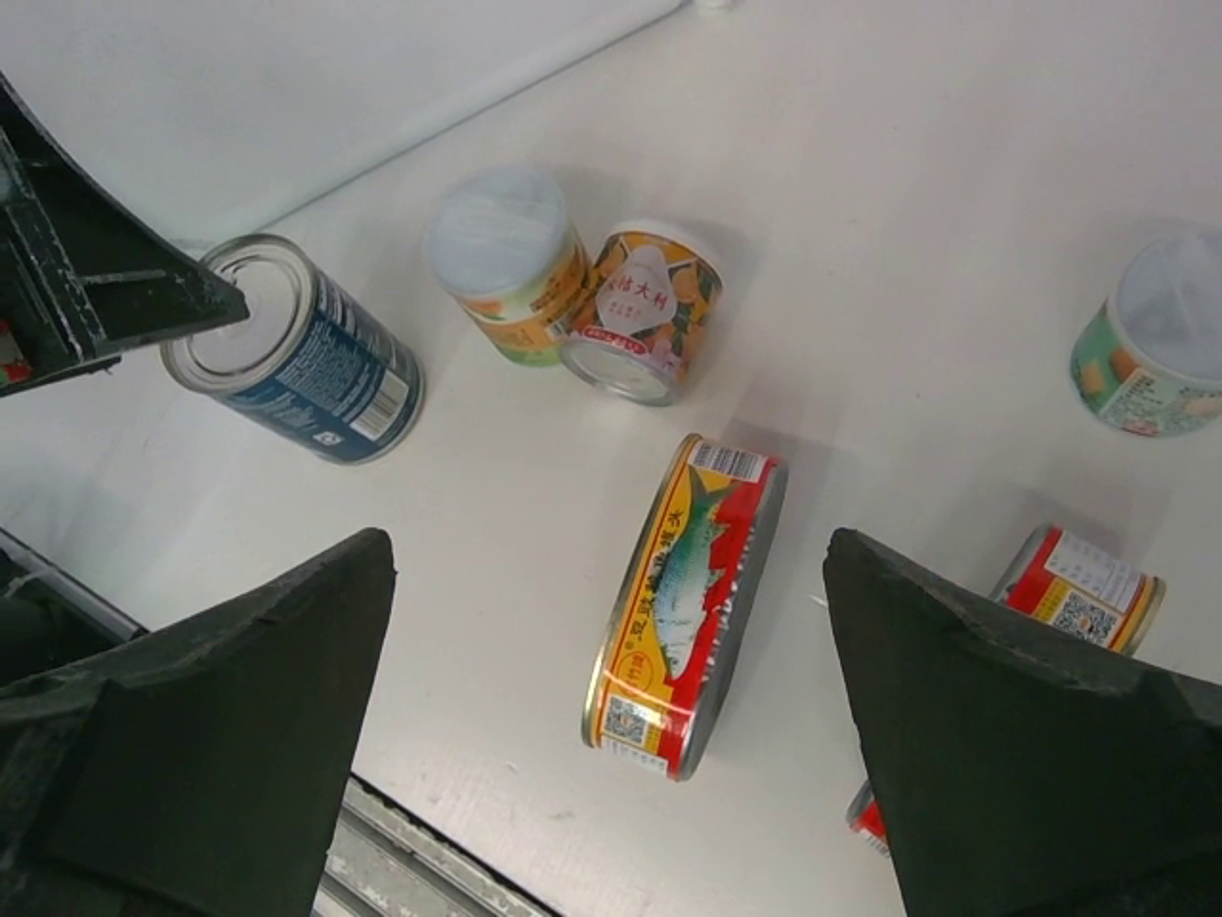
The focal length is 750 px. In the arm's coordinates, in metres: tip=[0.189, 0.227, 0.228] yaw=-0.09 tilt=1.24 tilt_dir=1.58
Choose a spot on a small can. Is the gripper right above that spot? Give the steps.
Small can: pixel (663, 669)
Where the gripper would land: (713, 627)
Offset right in the image ≈ -0.021 m
Offset up in the image ≈ -0.016 m
Image right, in the arm's axes = (cos(yaw), sin(yaw)) = (cos(-0.09), sin(-0.09)) = (0.996, -0.090)
Image up, in the arm's axes = (-sin(yaw), cos(yaw)) = (0.090, 0.996)
Move = offset right · image right + offset up · image up = -0.021 · (0.996, -0.090) + (-0.016) · (0.090, 0.996) = (-0.022, -0.014) m
Goal = tip + move = (0.189, 0.227) + (-0.022, -0.014) = (0.167, 0.213) m
Distance to move = √((-0.022)² + (-0.014)²) = 0.026 m
Lined up (within 0.02 m)? 0.026 ≥ 0.02, so no
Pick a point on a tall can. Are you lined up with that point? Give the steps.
Tall can: pixel (506, 253)
Where the gripper would land: (713, 627)
Offset right in the image ≈ -0.089 m
Offset up in the image ≈ 0.176 m
Image right, in the arm's axes = (cos(yaw), sin(yaw)) = (cos(-0.09), sin(-0.09)) = (0.996, -0.090)
Image up, in the arm's axes = (-sin(yaw), cos(yaw)) = (0.090, 0.996)
Move = offset right · image right + offset up · image up = -0.089 · (0.996, -0.090) + 0.176 · (0.090, 0.996) = (-0.073, 0.183) m
Goal = tip + move = (0.189, 0.227) + (-0.073, 0.183) = (0.116, 0.410) m
Distance to move = √((-0.073)² + 0.183²) = 0.197 m
Lined up (within 0.02 m)? 0.197 ≥ 0.02, so no
